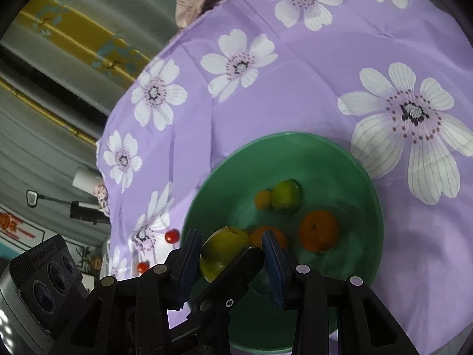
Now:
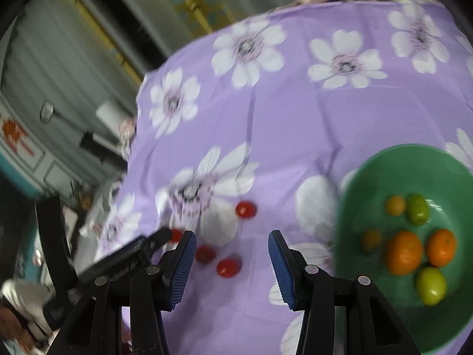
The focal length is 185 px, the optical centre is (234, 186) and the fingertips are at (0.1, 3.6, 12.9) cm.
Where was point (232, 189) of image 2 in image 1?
[161, 224]
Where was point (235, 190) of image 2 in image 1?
[162, 225]
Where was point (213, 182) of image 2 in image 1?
[152, 222]
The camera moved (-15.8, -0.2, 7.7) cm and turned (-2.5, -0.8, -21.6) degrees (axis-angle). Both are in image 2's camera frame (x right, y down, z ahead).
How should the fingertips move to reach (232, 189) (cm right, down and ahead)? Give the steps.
Match in image 1: (161, 224)
Lens distortion: too large to triangulate
Depth ≈ 28.2 cm
Right of the camera = (x - centre x) · depth / focal length = (232 - 234) · 28.2 / 185 = -0.3 cm
Down from the camera = (y - centre y) · depth / focal length = (189 - 186) · 28.2 / 185 = 0.5 cm
Offset = (right, down, depth) - fingertips = (-0.3, 0.5, 28.2) - (0.1, 3.6, 12.9) = (-0.4, -3.1, 15.3) cm
Is that point where the fingertips would close? no
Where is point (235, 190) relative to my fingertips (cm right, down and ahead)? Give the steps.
Match in image 1: (162, 225)
Lens distortion: too large to triangulate
Depth ≈ 28.1 cm
Right of the camera = (x - centre x) · depth / focal length = (235 - 234) · 28.1 / 185 = 0.2 cm
Down from the camera = (y - centre y) · depth / focal length = (190 - 186) · 28.1 / 185 = 0.6 cm
Offset = (right, down, depth) - fingertips = (0.2, 0.6, 28.1) - (0.1, 3.6, 12.9) = (0.1, -3.0, 15.2) cm
Is that point where the fingertips would close? no
